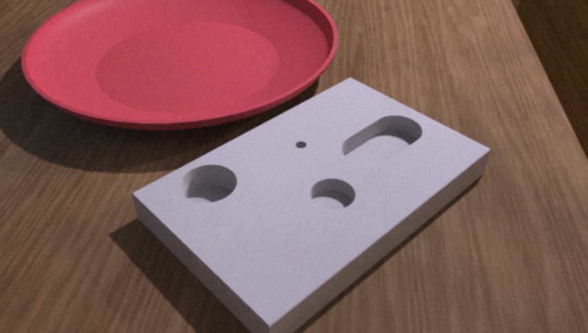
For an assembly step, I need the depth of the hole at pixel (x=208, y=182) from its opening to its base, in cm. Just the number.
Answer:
1.7
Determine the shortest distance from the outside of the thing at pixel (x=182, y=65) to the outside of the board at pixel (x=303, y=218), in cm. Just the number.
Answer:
0.7
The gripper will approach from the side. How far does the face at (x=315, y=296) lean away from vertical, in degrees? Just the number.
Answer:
0
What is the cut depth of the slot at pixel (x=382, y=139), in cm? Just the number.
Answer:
1.2
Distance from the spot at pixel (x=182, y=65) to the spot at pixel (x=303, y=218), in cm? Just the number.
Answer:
21.2
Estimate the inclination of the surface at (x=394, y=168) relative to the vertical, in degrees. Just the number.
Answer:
90
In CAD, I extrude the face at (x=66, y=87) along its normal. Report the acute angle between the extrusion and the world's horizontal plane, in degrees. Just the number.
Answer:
67
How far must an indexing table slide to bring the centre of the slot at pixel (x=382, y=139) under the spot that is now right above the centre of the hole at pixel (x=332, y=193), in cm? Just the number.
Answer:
6.0
